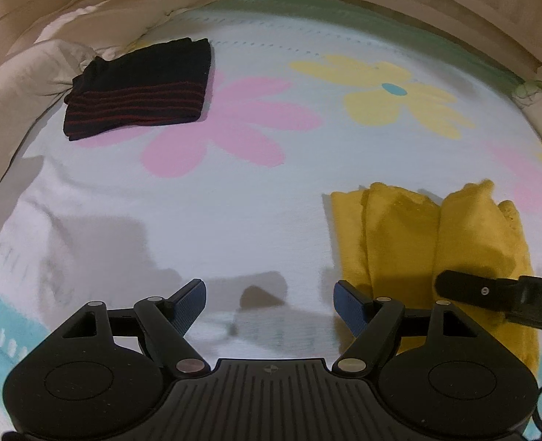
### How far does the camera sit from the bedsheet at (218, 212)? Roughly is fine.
approximately 22cm

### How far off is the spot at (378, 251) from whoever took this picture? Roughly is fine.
approximately 21cm

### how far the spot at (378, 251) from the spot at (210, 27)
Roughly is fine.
approximately 53cm

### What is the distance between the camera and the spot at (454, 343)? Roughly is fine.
approximately 6cm

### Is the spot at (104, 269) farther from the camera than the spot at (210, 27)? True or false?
false

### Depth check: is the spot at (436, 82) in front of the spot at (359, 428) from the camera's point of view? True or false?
false

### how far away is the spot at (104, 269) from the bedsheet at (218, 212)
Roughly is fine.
approximately 10cm

